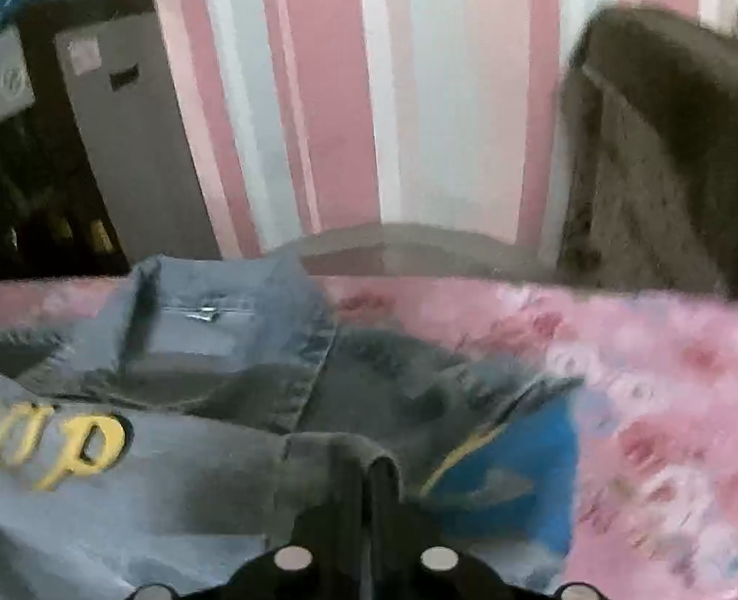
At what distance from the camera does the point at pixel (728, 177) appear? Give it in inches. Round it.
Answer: 10 inches
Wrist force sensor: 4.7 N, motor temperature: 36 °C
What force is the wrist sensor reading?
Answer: 4.7 N
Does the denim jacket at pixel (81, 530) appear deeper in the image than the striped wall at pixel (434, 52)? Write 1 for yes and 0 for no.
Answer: 0
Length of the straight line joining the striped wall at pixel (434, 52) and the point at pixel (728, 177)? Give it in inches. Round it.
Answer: 18 inches
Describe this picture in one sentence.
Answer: A grey-blue denim garment with yellow lettering lies on a pink floral surface, with a striped backdrop behind it and a black gripper at the bottom edge.
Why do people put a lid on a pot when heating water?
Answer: A lid keeps the heat in, so the water boils sooner.
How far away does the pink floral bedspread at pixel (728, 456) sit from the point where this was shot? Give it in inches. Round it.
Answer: 6 inches
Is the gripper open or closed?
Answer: The gripper looks closed.
